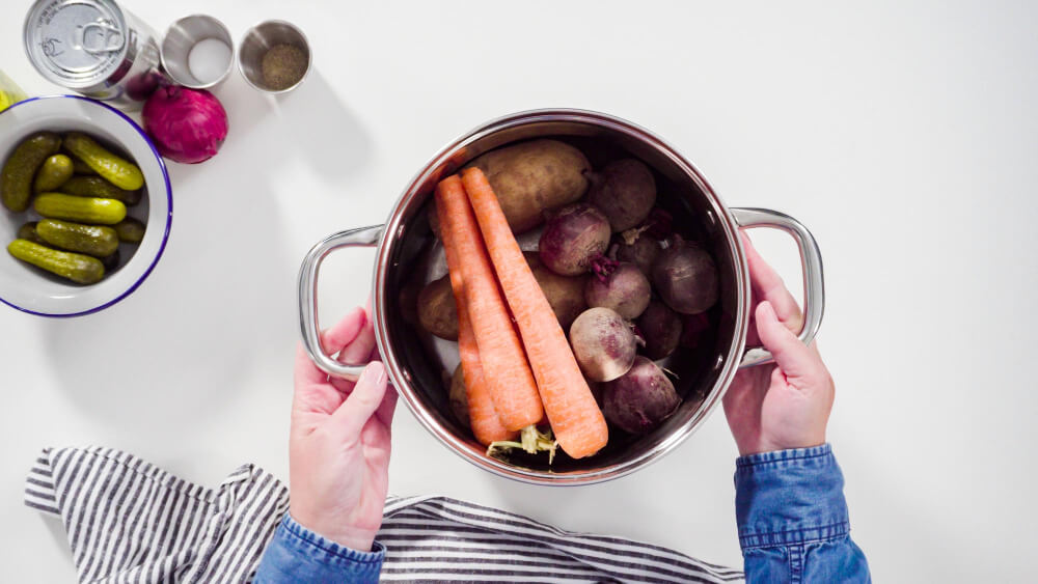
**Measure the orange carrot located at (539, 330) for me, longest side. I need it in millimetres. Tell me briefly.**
223mm end to end.

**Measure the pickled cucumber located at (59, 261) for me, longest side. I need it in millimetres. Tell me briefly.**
77mm end to end.

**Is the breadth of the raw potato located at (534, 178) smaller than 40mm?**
nope

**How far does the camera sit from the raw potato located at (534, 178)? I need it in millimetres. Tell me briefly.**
523mm.

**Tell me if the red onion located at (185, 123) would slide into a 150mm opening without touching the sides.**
yep

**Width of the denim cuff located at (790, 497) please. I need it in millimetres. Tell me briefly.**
Just about 76mm.

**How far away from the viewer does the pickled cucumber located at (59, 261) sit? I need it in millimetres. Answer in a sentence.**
The camera is 545mm from the pickled cucumber located at (59, 261).

